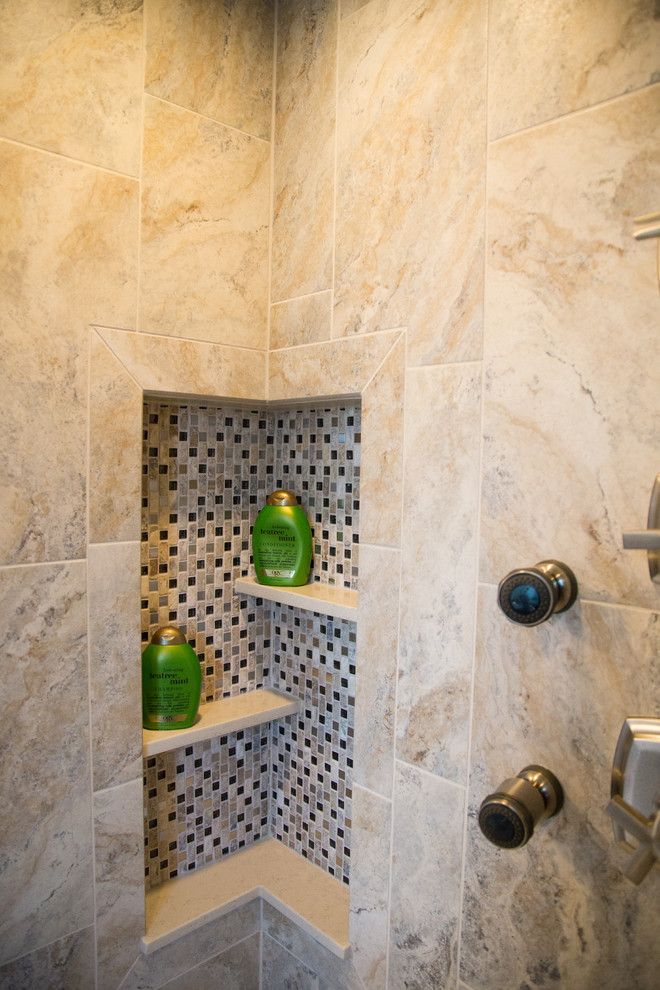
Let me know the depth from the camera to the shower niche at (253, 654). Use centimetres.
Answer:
roughly 161.1 centimetres
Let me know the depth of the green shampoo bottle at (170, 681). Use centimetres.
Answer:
roughly 138.2 centimetres
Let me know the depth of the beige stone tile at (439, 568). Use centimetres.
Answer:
roughly 118.0 centimetres
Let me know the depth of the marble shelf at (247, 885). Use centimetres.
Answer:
roughly 148.9 centimetres
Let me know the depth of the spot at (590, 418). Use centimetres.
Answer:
roughly 102.5 centimetres
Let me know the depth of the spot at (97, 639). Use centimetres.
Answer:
roughly 126.2 centimetres
